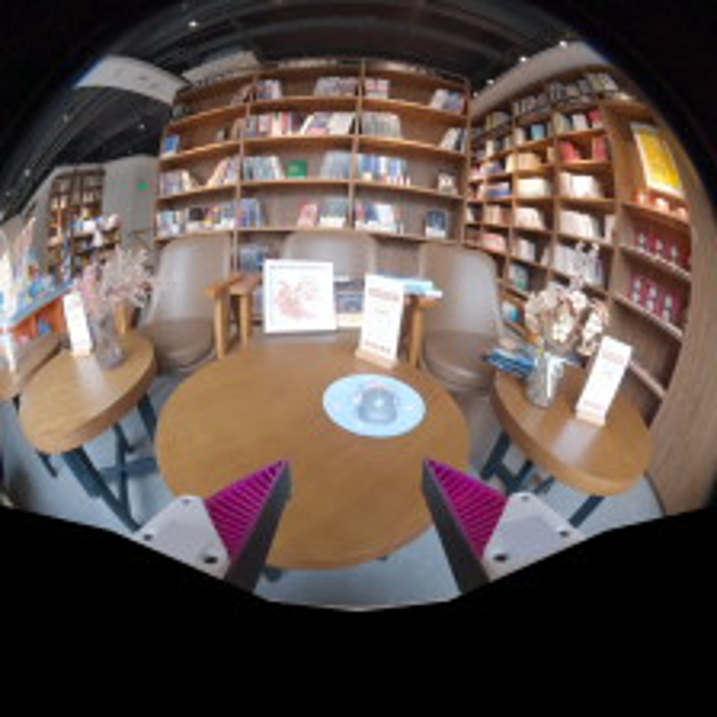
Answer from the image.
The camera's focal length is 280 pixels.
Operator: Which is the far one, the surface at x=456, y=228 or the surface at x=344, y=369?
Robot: The more distant is the surface at x=456, y=228.
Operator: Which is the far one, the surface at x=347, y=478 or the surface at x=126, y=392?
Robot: The more distant is the surface at x=126, y=392.
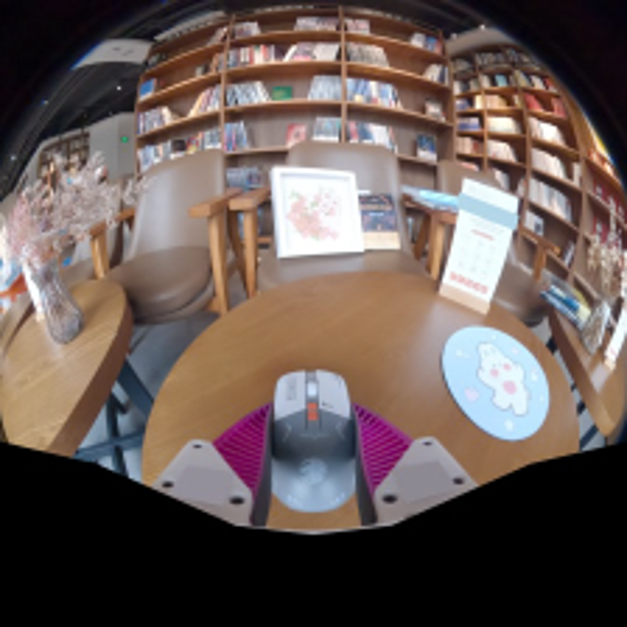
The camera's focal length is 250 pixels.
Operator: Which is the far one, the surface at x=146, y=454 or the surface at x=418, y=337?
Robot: The more distant is the surface at x=418, y=337.
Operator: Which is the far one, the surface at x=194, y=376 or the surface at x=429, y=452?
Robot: The more distant is the surface at x=194, y=376.
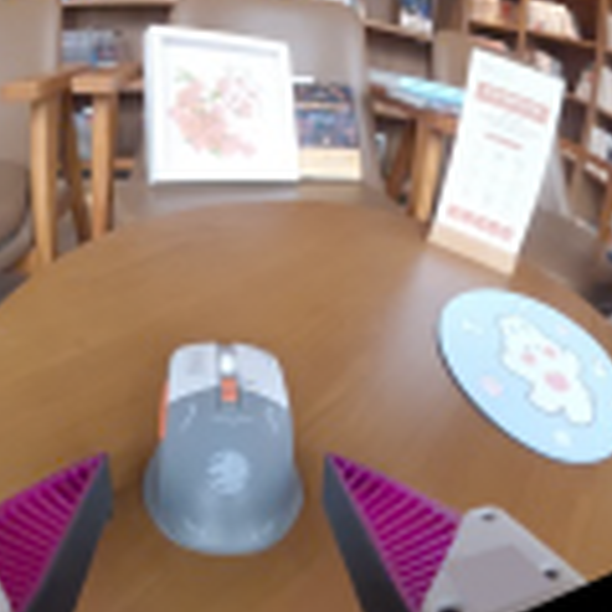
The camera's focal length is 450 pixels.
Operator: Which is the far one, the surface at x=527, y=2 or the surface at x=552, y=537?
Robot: The more distant is the surface at x=527, y=2.
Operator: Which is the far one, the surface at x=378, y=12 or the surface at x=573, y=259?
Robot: The more distant is the surface at x=378, y=12.
